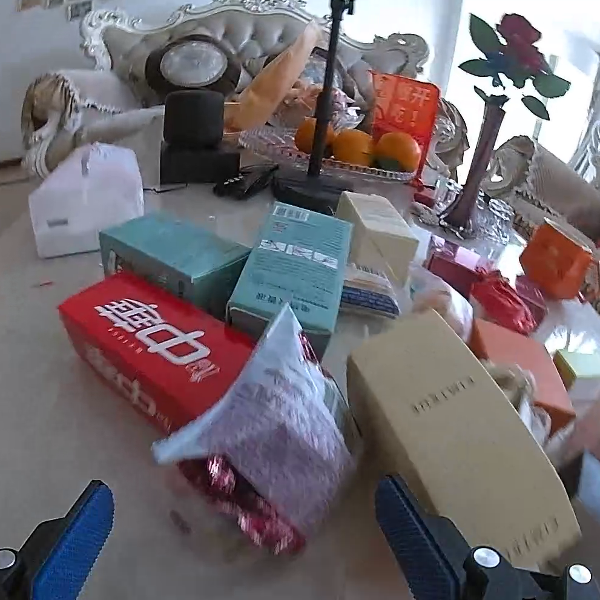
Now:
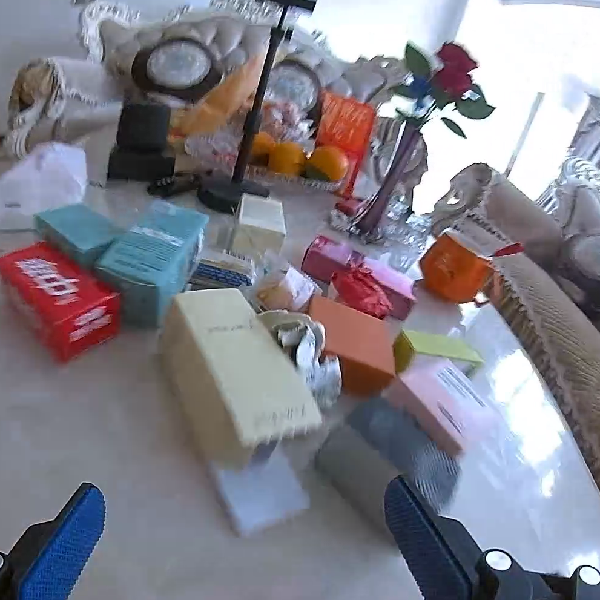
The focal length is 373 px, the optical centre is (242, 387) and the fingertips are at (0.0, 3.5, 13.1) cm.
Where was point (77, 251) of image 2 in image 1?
[183, 281]
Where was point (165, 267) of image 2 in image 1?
[329, 302]
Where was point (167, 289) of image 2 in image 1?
[334, 334]
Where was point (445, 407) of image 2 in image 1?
out of view
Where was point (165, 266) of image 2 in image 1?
[329, 299]
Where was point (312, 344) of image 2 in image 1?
[528, 401]
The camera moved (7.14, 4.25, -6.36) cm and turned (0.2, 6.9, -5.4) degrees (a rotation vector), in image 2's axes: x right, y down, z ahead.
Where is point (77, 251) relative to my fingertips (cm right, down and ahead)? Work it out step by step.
In image 1: (183, 281)
Lens distortion: too large to triangulate
Estimated depth ≈ 22.5 cm
Right of the camera ≈ -11.3 cm
Down from the camera ≈ -9.3 cm
From the fingertips = (right, down, depth) − fingertips = (-11.3, -9.3, 22.5) − (0.0, 3.5, 13.1) = (-11.3, -12.8, 9.4) cm
Between the fingers? no
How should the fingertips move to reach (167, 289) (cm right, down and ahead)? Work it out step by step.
In image 1: (334, 334)
Lens distortion: small
With the camera's turn undone = (334, 334) rotated by (-0.2, -6.9, 5.4) degrees = (292, 343)
Parallax in x = 292 − 167 = 125 px
Pixels from centre = 292 − 242 = 50 px
Depth = (focal length × move right − pixels from centre × move ahead) / parallax = (373 × 7.14 − 50 × (-6.36)) / 125 = (2663.22 − (-318)) / 125 = 2981.22 / 125 = 23.8 cm
Right of the camera ≈ -5.0 cm
Down from the camera ≈ -6.6 cm
From the fingertips = (right, down, depth) − fingertips = (-5.0, -6.6, 23.8) − (0.0, 3.5, 13.1) = (-5.0, -10.1, 10.7) cm
Between the fingers? no
